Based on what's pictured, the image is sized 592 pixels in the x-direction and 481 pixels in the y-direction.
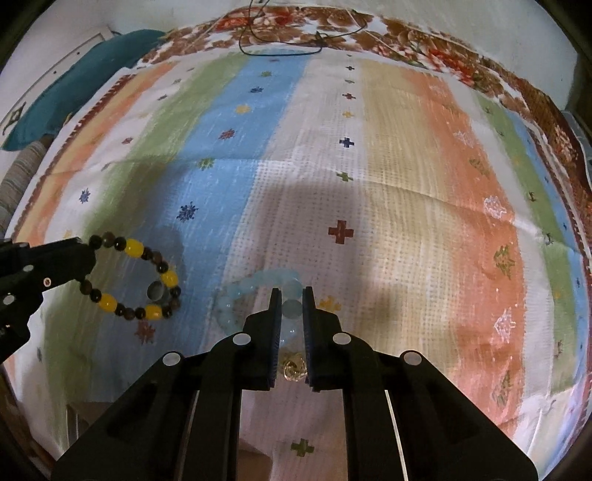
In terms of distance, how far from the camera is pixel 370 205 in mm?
191

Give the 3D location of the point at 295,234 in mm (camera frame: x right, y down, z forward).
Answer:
(0, -6, 182)

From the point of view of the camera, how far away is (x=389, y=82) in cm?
30.8

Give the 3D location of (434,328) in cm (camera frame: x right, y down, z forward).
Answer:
(11.0, 6.8, 14.6)

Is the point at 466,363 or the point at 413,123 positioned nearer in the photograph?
the point at 466,363

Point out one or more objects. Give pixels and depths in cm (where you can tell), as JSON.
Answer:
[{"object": "small gold charm", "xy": [294, 370], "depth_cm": 13.8}, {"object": "pale blue beaded bracelet", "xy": [292, 309]}]

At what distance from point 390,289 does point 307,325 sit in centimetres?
9.7

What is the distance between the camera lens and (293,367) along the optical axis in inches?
5.45

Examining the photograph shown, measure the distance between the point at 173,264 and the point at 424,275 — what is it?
21.1 cm

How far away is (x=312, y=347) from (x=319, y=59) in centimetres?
49.1

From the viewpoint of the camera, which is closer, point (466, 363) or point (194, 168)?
point (466, 363)

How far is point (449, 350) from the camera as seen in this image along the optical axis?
0.136m

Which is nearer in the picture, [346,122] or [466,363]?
[466,363]

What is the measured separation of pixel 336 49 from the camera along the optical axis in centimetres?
38.5

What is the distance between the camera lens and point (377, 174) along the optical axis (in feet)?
0.681

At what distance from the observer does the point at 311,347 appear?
77mm

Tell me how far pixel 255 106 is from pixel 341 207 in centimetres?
19.9

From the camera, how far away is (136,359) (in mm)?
137
